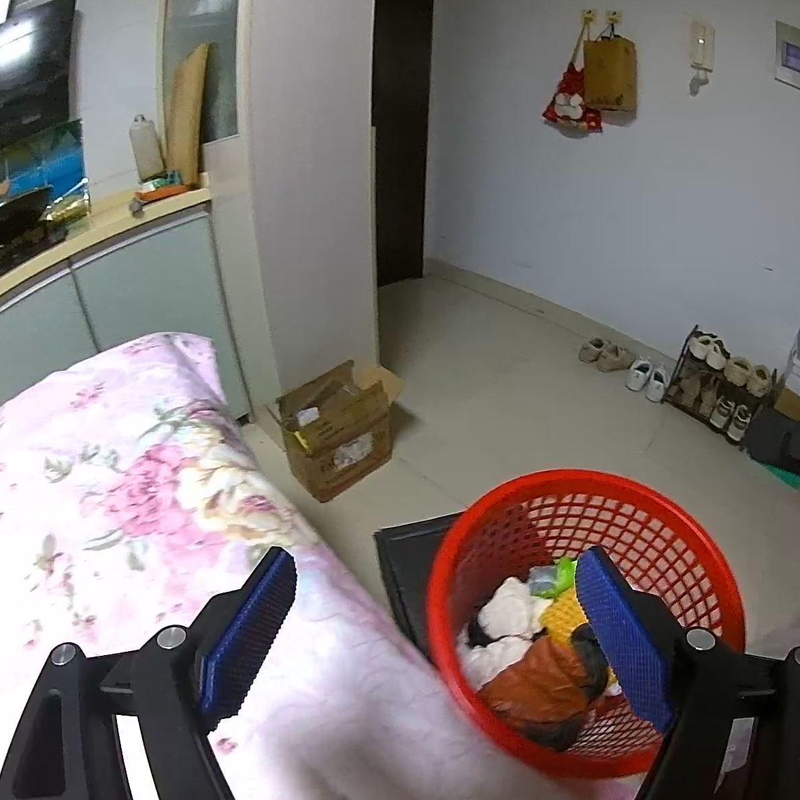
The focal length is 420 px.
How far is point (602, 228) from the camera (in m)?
1.532
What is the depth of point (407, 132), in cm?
169.3
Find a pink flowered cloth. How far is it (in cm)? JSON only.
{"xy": [109, 501], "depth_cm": 21.9}
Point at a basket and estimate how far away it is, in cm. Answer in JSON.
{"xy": [536, 520], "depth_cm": 30.0}
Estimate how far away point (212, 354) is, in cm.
44.2
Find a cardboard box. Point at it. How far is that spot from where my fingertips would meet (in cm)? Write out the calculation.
Where the fingertips would meet: pixel (431, 555), depth ≈ 13.1 cm
Cardboard box: pixel (336, 443), depth ≈ 101.5 cm
Ahead = object depth - fingertip depth = 101.5 - 13.1 = 88.4 cm
Right of the fingertips ≈ -23.5 cm
Down from the fingertips ≈ -4.1 cm
Total distance = √(ahead² + right² + down²) = √(88.4² + (-23.5)² + (-4.1)²) = 91.6 cm
